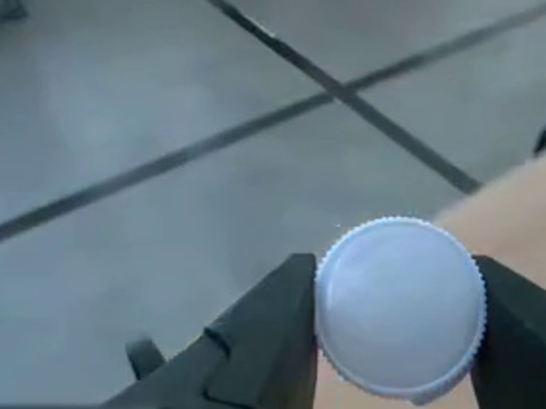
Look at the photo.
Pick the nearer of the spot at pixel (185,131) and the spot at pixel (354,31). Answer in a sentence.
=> The spot at pixel (185,131) is closer to the camera.
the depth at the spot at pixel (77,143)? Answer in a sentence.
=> The spot at pixel (77,143) sits about 2.16 m away.
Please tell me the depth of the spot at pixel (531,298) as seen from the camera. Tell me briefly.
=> Approximately 0.08 m.
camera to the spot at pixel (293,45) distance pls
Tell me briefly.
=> Roughly 2.58 m.
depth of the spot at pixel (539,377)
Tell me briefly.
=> Approximately 0.07 m.
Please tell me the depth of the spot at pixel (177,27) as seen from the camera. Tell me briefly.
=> Somewhere near 2.74 m.
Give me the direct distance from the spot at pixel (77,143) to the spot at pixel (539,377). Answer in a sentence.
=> My estimate is 2.20 m.
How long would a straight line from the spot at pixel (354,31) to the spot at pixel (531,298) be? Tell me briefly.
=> ~2.69 m
